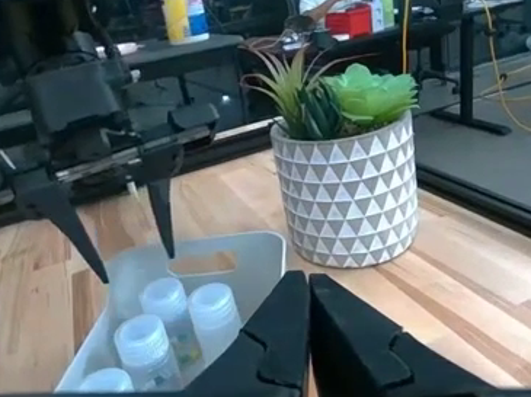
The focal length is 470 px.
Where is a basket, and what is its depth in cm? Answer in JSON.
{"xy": [255, 249], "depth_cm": 35.9}
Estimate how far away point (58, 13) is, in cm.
28.5
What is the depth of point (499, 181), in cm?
252.9
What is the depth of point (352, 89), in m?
0.406
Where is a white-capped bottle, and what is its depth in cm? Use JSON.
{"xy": [141, 341], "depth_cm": 29.9}
